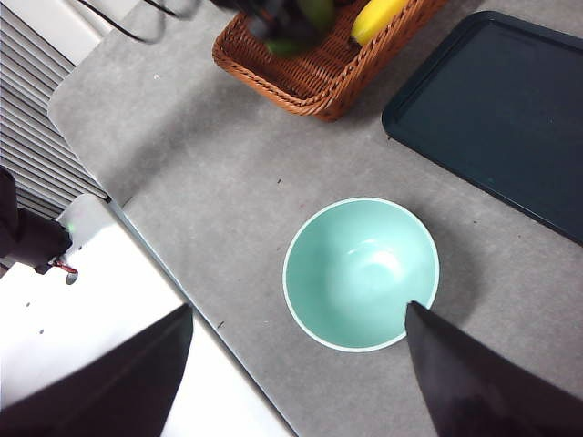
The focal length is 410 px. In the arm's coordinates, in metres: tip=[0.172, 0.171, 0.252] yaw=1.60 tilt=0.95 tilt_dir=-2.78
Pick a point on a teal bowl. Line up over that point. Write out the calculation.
Teal bowl: pixel (360, 272)
Going straight down, the gripper lands at: (424, 395)
Gap right in the image ≈ -0.039 m
Gap up in the image ≈ 0.099 m
Image right, in the arm's axes = (cos(yaw), sin(yaw)) = (cos(1.60), sin(1.60)) = (-0.029, 1.000)
Image up, in the arm's axes = (-sin(yaw), cos(yaw)) = (-1.000, -0.029)
Move = gap right * image right + gap up * image up = -0.039 * (-0.029, 1.000) + 0.099 * (-1.000, -0.029) = (-0.098, -0.042) m
Goal = tip + move = (0.172, 0.171) + (-0.098, -0.042) = (0.074, 0.129) m
Length of the move = sqrt((-0.098)^2 + (-0.042)^2) = 0.107 m
Lined up before the move (within 0.02 m)? 0.107 >= 0.02, so no
